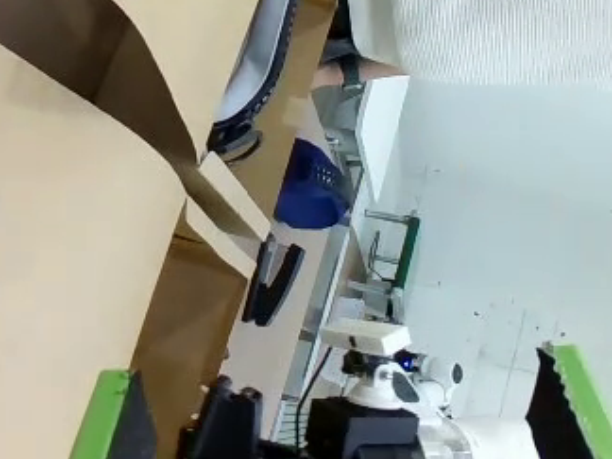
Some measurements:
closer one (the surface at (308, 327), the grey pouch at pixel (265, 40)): grey pouch at pixel (265, 40)
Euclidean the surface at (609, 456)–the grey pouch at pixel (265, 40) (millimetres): 389
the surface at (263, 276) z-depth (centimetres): 88.5
